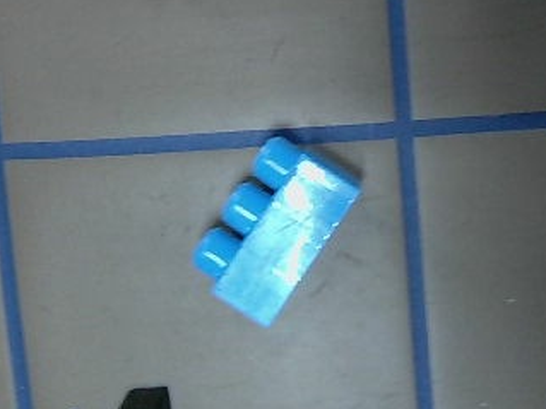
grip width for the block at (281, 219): 0.057 meters.
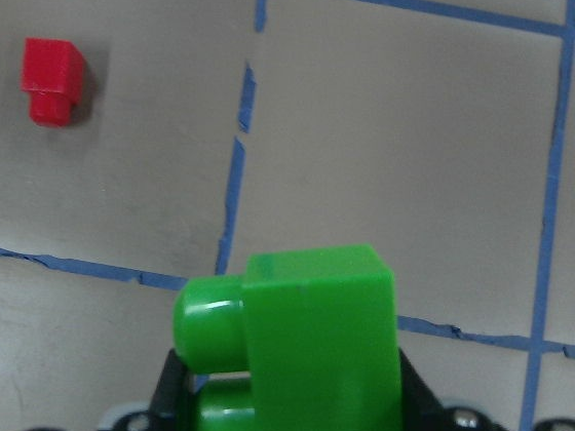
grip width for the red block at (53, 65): 0.040 meters.
